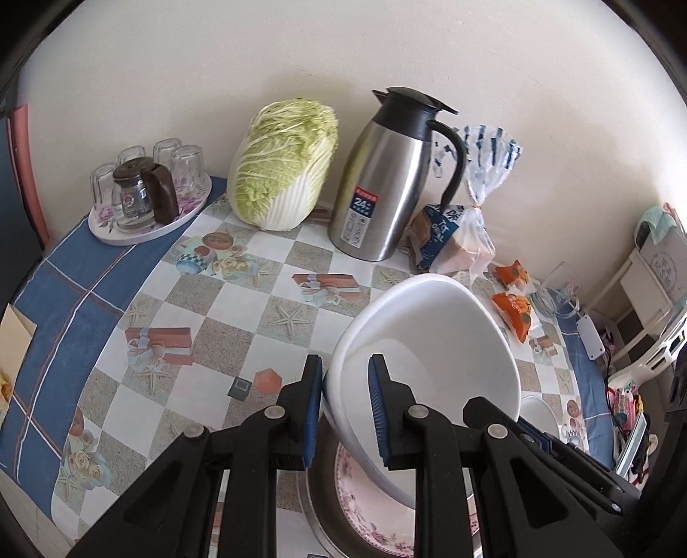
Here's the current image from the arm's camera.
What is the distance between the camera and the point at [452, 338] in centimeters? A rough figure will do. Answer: about 15 cm
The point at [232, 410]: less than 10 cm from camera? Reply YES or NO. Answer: NO
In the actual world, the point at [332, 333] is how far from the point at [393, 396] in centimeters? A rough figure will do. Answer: about 24 cm
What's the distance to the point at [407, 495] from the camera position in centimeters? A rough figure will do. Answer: about 8 cm
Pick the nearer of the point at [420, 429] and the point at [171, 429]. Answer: the point at [420, 429]
